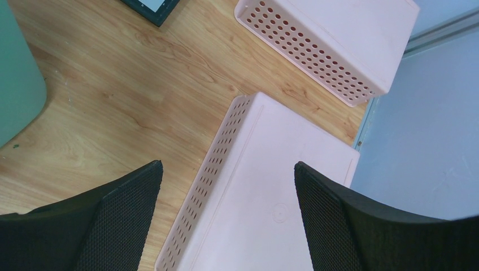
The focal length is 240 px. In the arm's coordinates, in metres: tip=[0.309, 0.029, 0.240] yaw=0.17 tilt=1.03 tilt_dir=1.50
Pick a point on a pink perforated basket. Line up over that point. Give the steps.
Pink perforated basket: at (265, 192)
Going straight down, the gripper lands at: (179, 164)
Error right in the picture: about 0.098 m
Error up in the picture: about -0.035 m
Picture right, in the arm's axes = (cos(yaw), sin(yaw)) = (cos(0.17), sin(0.17)) = (0.986, 0.169)
Picture up, in the arm's axes = (-sin(yaw), cos(yaw)) = (-0.169, 0.986)
Move = error right * picture right + error up * picture up = 0.098 * (0.986, 0.169) + (-0.035) * (-0.169, 0.986) = (0.103, -0.018) m
Goal = tip + move = (0.309, 0.029) + (0.103, -0.018) = (0.412, 0.011) m
Length of the move = sqrt(0.103^2 + (-0.018)^2) = 0.105 m
Lined up before the move (within 0.02 m)? 0.105 >= 0.02, so no
